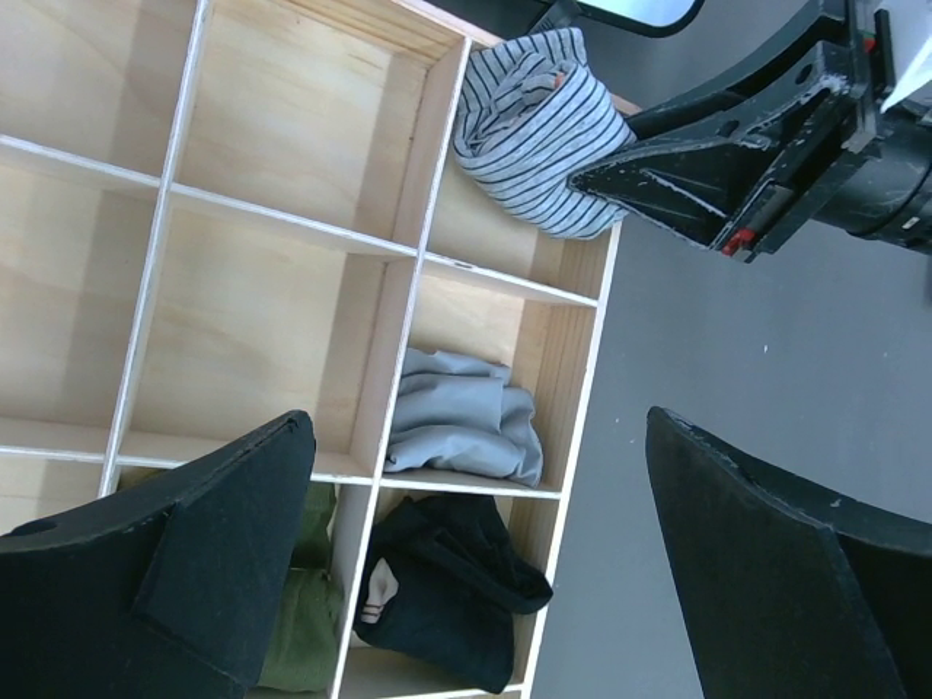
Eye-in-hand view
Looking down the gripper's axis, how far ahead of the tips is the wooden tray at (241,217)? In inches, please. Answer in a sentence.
The approach-axis offset between the TCP and the wooden tray at (241,217) is 5.0 in.
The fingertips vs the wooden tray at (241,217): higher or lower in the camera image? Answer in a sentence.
In the camera image, the fingertips appear lower than the wooden tray at (241,217).
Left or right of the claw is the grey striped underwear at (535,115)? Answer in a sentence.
To grasp the grey striped underwear at (535,115), the jaws have to slide right.
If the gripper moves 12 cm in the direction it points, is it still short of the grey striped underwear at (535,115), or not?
yes
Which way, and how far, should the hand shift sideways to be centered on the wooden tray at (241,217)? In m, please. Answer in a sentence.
The left/right displacement of the wooden tray at (241,217) relative to the tool tip is 0.106 m left.
